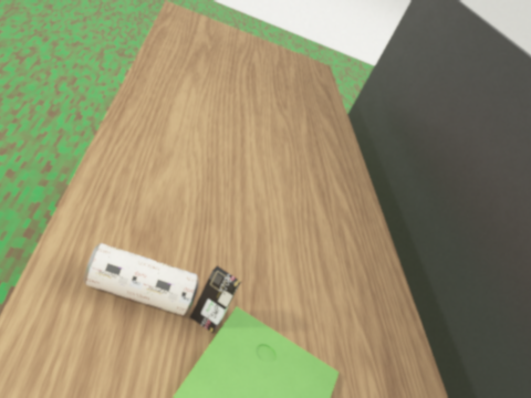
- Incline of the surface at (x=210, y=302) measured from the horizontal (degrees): 90 deg
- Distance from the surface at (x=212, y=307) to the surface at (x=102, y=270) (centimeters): 14 cm
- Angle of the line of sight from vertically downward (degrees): 59 deg
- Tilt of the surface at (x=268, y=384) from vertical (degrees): 90 deg
